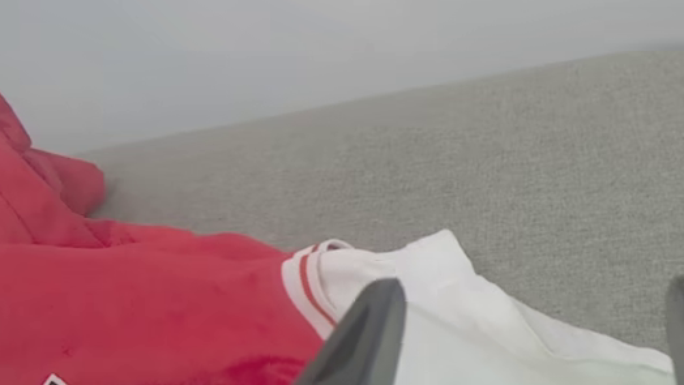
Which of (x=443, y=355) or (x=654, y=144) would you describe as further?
(x=654, y=144)

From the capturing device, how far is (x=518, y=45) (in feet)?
1.785

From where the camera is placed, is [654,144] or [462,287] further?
[654,144]

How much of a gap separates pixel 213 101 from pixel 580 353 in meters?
0.491

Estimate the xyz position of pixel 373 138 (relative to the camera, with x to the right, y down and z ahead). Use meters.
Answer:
(0.019, -0.030, 0.377)

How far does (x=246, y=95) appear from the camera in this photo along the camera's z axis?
63.0cm

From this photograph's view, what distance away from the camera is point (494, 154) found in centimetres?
32.4

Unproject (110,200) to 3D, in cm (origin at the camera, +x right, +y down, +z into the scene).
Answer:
(-13.1, 0.4, 43.3)

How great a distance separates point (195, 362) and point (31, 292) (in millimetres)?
82

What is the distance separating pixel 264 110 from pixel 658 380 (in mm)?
496

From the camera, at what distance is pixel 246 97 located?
24.86 inches

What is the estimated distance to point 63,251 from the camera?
0.311 m

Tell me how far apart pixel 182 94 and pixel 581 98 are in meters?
0.407

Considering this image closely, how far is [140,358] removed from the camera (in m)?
0.272

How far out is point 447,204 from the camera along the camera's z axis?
30.7 centimetres

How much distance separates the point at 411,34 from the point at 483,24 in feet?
0.204

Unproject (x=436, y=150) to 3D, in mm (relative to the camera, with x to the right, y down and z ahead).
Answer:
(50, -22, 346)

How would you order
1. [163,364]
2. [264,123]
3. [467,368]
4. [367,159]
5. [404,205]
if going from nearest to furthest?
1. [467,368]
2. [163,364]
3. [404,205]
4. [367,159]
5. [264,123]

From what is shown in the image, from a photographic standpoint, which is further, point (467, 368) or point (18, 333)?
point (18, 333)

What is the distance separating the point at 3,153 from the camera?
35.8 cm

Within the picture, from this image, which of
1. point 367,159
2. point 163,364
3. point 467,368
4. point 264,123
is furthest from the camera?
point 264,123

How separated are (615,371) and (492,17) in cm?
39.5

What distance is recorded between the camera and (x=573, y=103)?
1.103 feet
